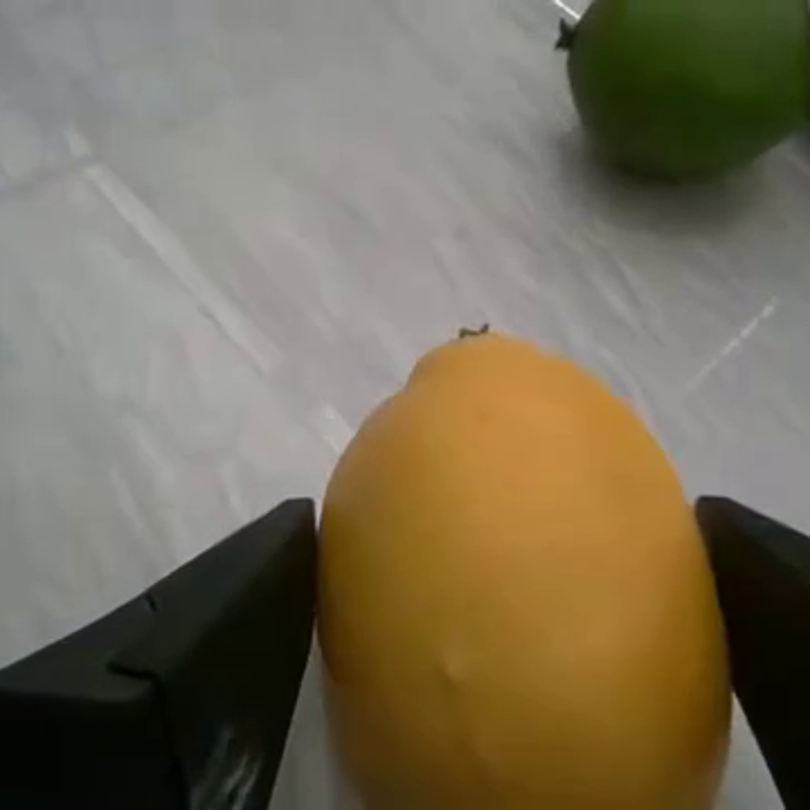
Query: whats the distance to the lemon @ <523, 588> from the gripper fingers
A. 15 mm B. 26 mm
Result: B. 26 mm
